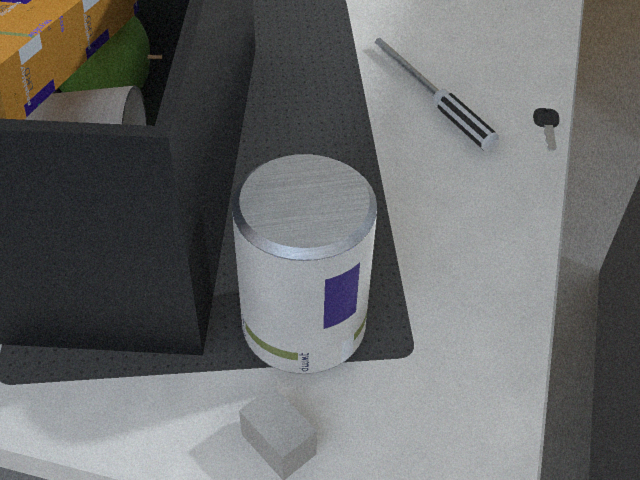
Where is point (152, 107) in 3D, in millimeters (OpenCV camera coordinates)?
(-127, -100, 632)

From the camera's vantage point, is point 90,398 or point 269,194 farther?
point 90,398

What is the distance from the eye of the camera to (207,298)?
49.6 centimetres

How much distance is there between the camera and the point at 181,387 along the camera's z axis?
1.561 feet

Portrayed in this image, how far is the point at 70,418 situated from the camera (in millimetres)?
462

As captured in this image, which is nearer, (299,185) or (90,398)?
(299,185)

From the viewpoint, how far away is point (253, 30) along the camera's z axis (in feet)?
2.182

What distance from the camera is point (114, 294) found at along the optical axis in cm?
45.0

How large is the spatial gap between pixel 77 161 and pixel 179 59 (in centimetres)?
7.0

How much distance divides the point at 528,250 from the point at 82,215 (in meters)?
0.291

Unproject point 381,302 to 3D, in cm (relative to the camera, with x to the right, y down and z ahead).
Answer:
(3.8, 3.9, 51.8)

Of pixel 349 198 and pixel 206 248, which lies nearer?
pixel 349 198

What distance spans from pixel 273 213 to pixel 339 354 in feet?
0.339

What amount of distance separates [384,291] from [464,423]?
0.328ft

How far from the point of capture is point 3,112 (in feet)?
1.391

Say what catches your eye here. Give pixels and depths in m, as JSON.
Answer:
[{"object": "key", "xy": [548, 123], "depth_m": 0.628}, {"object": "can", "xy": [304, 260], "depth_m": 0.402}]

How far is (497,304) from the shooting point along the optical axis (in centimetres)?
51.9

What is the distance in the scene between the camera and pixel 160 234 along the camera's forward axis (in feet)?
1.347
